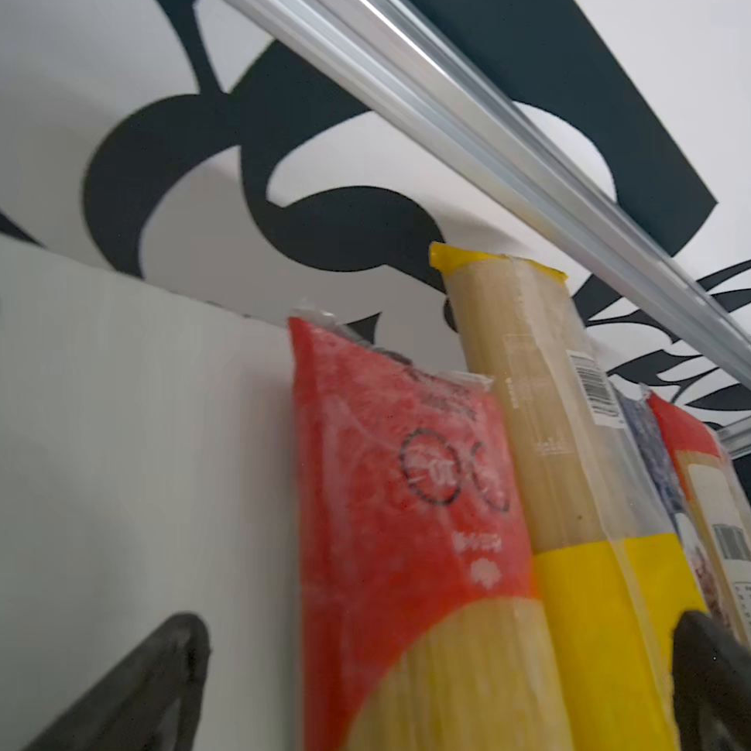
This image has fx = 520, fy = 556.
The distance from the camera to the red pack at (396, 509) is 5 in.
